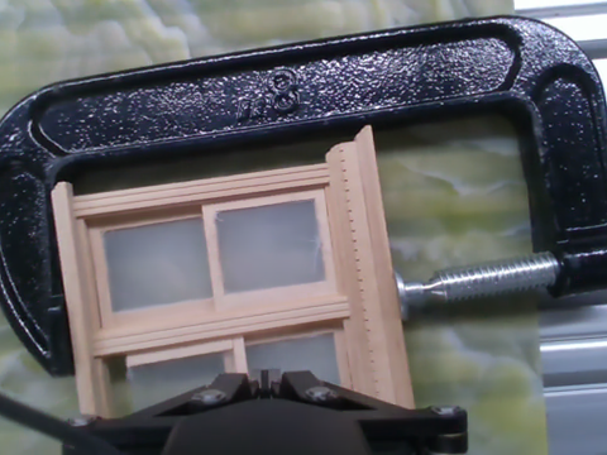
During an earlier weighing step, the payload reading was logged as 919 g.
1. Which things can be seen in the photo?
A black C-clamp, a small wooden window frame with frosted panes, a mottled green and yellow surface, ridged silvery metal and part of a dark gripper are visible.
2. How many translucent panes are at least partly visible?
Four panes
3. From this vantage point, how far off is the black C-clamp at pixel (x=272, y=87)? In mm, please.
269
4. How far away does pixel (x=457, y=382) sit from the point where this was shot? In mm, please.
278
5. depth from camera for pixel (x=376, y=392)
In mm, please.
257
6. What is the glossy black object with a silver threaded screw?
A C-clamp
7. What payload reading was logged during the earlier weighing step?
919 g
